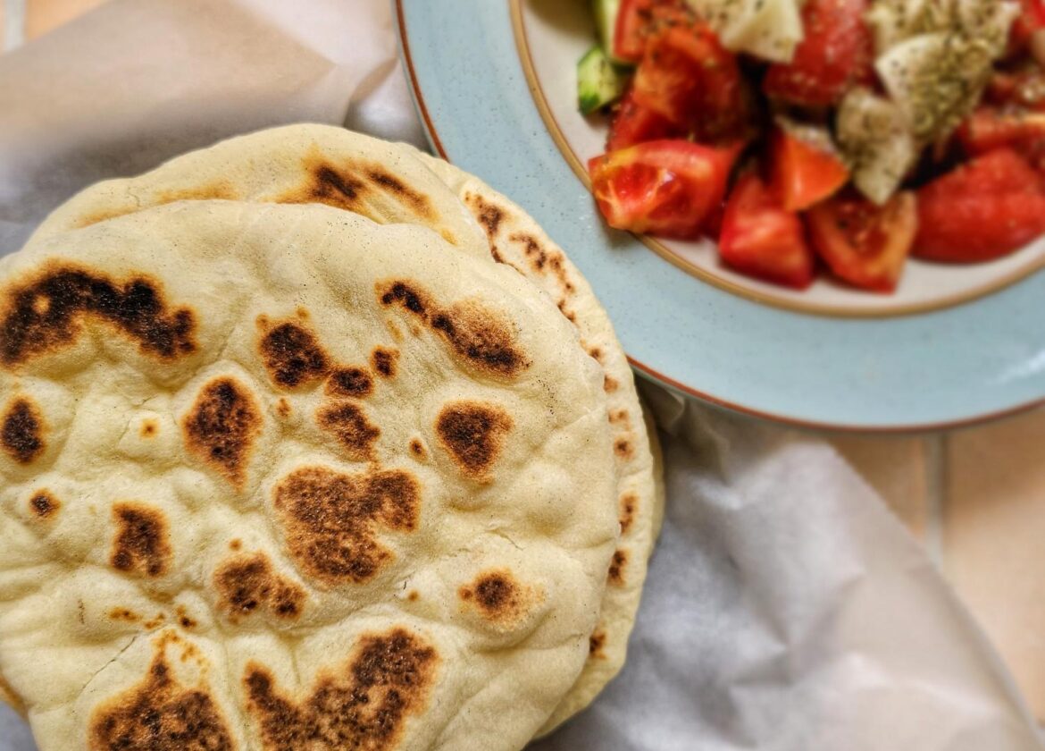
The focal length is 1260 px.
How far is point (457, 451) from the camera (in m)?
0.33
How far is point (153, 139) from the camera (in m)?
0.41
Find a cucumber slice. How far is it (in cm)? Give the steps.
Location: (597, 80)
Edges: (594, 111), (601, 47)
Span in pixels = √((601 - 594)² + (111 - 47)²) = 64 px
Actual span ≈ 2.0 cm
Distance = focal length × actual span / span in pixels = 1260 × 2.0 / 64 = 39.4 cm
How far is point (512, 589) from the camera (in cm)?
32.6
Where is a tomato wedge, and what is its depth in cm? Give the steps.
Location: (662, 186)
Edges: (592, 192), (727, 179)
Span in pixels = √((727 - 592)² + (192 - 179)²) = 136 px
Actual span ≈ 4.0 cm
Distance = focal length × actual span / span in pixels = 1260 × 4.0 / 136 = 37.1 cm
